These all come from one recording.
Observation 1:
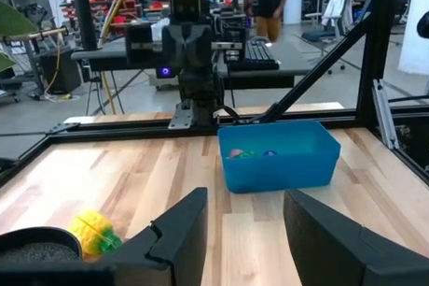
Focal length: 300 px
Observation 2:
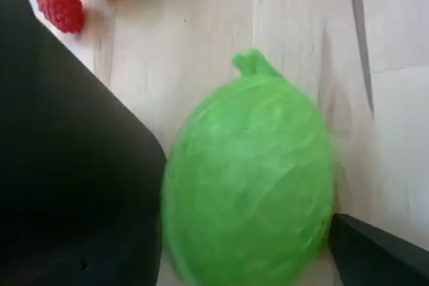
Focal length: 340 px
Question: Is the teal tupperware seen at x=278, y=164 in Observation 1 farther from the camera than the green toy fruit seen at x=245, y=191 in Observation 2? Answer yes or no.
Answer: yes

